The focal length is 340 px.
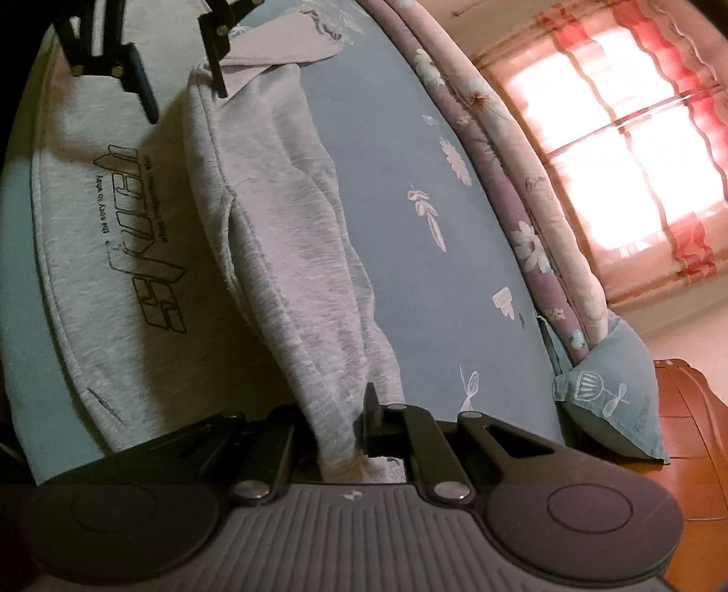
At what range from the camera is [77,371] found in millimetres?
117

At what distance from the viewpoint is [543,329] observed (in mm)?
833

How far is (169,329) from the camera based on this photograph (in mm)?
161

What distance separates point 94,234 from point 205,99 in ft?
0.312

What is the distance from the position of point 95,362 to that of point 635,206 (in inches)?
99.13

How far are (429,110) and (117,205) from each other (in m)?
0.893

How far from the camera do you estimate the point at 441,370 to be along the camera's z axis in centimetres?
36.4

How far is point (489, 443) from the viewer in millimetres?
68

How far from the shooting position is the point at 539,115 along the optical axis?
5.960 ft

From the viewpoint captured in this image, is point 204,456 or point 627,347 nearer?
point 204,456

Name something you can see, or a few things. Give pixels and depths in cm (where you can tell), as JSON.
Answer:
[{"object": "bright curtained window", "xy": [614, 127]}, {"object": "floral quilt roll", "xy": [536, 182], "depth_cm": 81.8}, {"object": "blue sheet", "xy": [410, 150], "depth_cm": 54.3}]

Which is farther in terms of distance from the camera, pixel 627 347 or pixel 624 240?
pixel 624 240

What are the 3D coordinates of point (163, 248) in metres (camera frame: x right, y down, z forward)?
(-0.112, -0.037, 0.171)

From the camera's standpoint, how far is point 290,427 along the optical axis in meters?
0.084

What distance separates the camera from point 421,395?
1.053ft

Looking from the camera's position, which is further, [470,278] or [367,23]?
[367,23]

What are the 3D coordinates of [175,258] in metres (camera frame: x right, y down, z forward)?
(-0.105, -0.031, 0.175)

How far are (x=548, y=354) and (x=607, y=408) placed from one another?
237 mm
